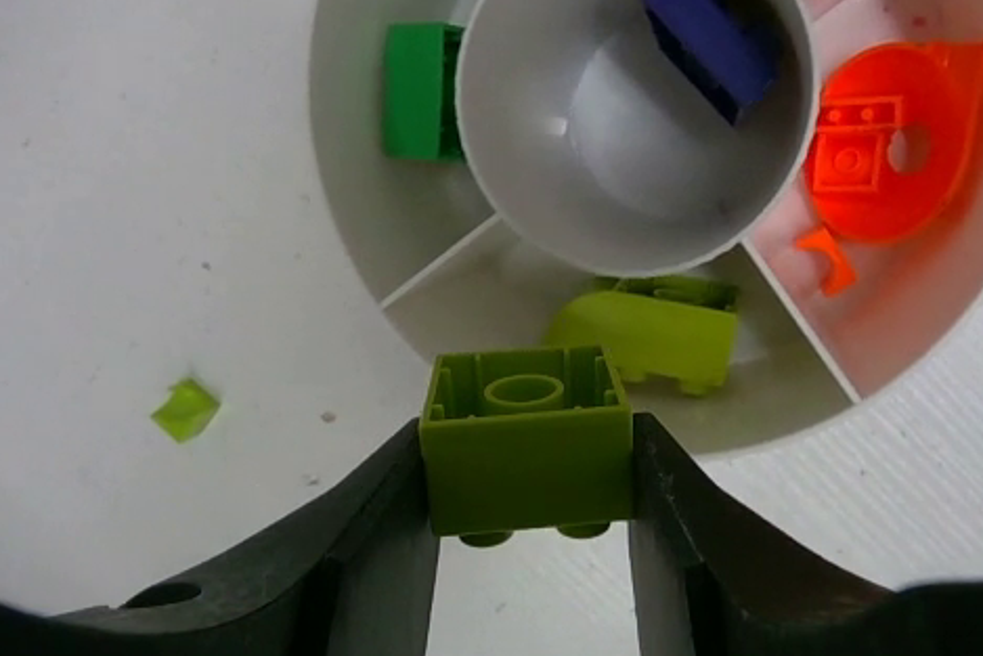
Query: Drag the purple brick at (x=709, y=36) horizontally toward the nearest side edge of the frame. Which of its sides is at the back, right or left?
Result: Left.
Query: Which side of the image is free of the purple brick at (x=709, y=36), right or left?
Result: Left.
